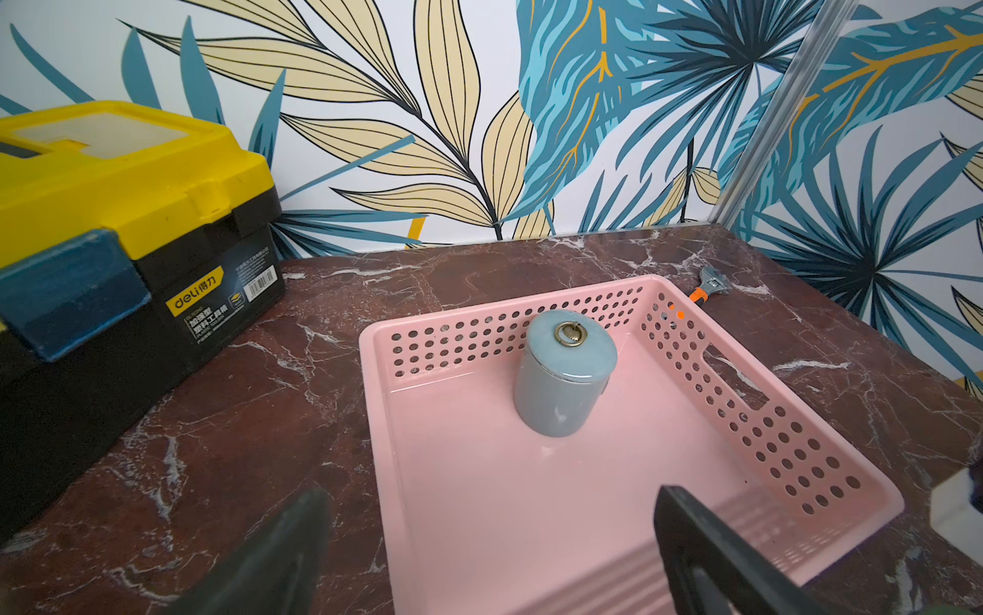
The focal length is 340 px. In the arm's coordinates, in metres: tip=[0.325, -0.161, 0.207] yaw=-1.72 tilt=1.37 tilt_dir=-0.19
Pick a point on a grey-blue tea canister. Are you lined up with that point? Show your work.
Grey-blue tea canister: at (557, 383)
Where the gripper would land if it went straight down: below the picture
Gap right in the picture ≈ 0.073 m
Gap up in the picture ≈ 0.138 m
Picture right, in the arm's axes = (cos(yaw), sin(yaw)) = (cos(-1.72), sin(-1.72)) = (-0.149, -0.989)
Picture up, in the arm's axes = (-sin(yaw), cos(yaw)) = (0.989, -0.149)
Move = gap right · picture right + gap up · picture up = 0.073 · (-0.149, -0.989) + 0.138 · (0.989, -0.149) = (0.126, -0.093) m
Target = tip + move = (0.325, -0.161) + (0.126, -0.093) = (0.451, -0.254) m
Length of the move = √(0.126² + (-0.093)²) = 0.157 m
Lined up (within 0.02 m)? 0.157 ≥ 0.02, so no
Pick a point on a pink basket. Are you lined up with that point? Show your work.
Pink basket: at (372, 372)
Where the gripper would land if it went straight down: below the picture
Gap right in the picture ≈ -0.072 m
Gap up in the picture ≈ 0.131 m
Picture right, in the arm's axes = (cos(yaw), sin(yaw)) = (cos(-1.72), sin(-1.72)) = (-0.149, -0.989)
Picture up, in the arm's axes = (-sin(yaw), cos(yaw)) = (0.989, -0.149)
Move = gap right · picture right + gap up · picture up = -0.072 · (-0.149, -0.989) + 0.131 · (0.989, -0.149) = (0.140, 0.052) m
Target = tip + move = (0.325, -0.161) + (0.140, 0.052) = (0.465, -0.109) m
Length of the move = √(0.140² + 0.052²) = 0.149 m
Lined up (within 0.02 m)? 0.149 ≥ 0.02, so no
